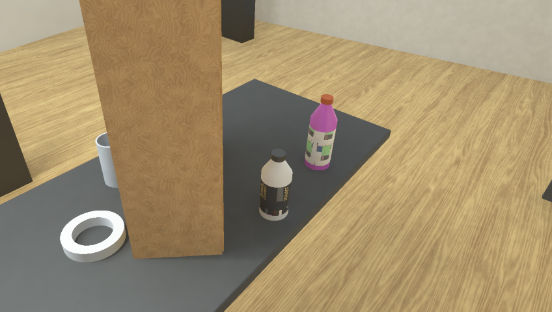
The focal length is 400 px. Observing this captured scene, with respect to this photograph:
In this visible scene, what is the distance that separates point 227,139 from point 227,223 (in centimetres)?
32.9

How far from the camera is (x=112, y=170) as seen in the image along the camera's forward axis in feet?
2.925

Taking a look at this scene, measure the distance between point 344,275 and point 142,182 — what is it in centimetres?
131.8

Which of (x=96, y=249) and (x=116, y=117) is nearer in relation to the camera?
(x=116, y=117)

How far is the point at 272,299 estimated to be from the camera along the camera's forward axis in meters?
1.639

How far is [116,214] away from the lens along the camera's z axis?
2.687 feet

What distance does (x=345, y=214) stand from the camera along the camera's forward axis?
208.7cm

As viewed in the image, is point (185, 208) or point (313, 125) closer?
point (185, 208)

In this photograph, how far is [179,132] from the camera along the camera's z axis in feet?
1.998

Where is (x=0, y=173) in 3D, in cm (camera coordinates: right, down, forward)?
(-135.9, 8.5, 196.5)

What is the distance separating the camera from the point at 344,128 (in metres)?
1.209

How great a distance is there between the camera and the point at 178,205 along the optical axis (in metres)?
0.695

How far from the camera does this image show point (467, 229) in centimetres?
205.8

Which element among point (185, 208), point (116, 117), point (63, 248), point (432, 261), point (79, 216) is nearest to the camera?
point (116, 117)

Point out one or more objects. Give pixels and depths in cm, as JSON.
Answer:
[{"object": "bottle", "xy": [321, 135], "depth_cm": 96.6}]

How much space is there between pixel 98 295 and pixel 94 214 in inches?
7.23

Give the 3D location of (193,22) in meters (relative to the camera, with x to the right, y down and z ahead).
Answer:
(-0.108, -0.173, 0.516)

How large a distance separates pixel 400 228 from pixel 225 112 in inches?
48.27
